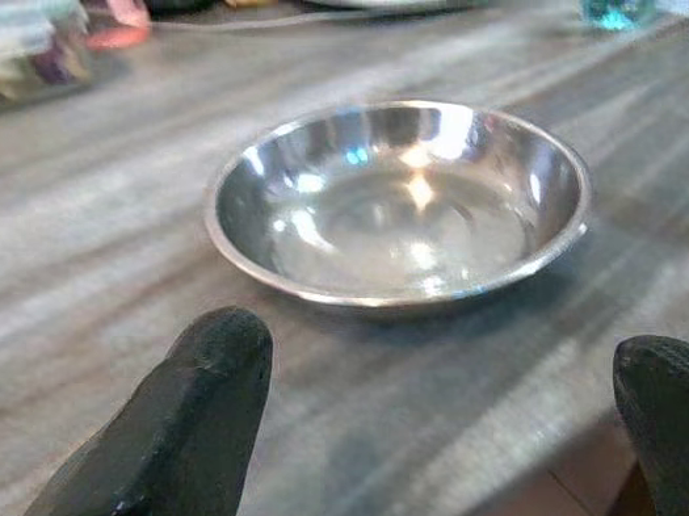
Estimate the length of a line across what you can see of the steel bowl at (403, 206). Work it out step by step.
Physical size ≈ 14.7 cm
Opposite edges: (208, 229), (590, 185)
Size in the image = √((590 - 208)² + (229 - 185)²) = 385 px
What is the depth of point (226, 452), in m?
0.08
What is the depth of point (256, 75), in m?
0.37
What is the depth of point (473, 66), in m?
0.37
